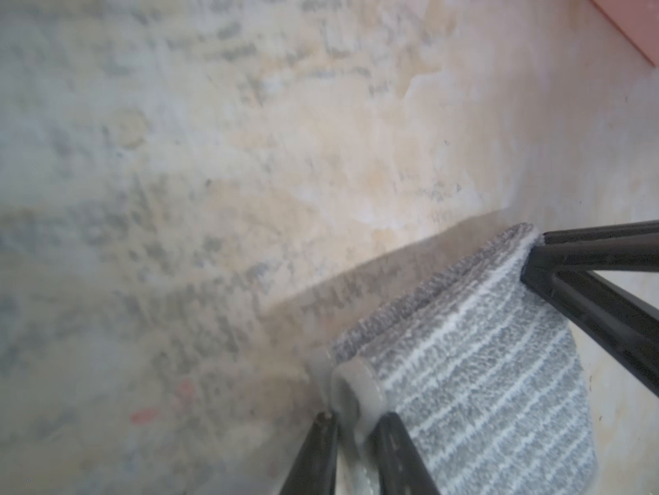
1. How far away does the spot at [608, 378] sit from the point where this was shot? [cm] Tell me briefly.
Looks like 18.8 centimetres.
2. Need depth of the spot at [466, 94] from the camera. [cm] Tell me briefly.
Depth: 12.1 centimetres.
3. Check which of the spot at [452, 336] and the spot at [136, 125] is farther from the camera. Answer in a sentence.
The spot at [452, 336] is more distant.
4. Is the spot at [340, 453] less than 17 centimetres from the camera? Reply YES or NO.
YES.
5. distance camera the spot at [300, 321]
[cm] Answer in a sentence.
That's 9.0 centimetres.
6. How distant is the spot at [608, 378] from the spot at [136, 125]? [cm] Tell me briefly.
Approximately 30.3 centimetres.
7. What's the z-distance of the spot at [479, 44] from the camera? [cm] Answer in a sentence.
Its depth is about 12.4 centimetres.
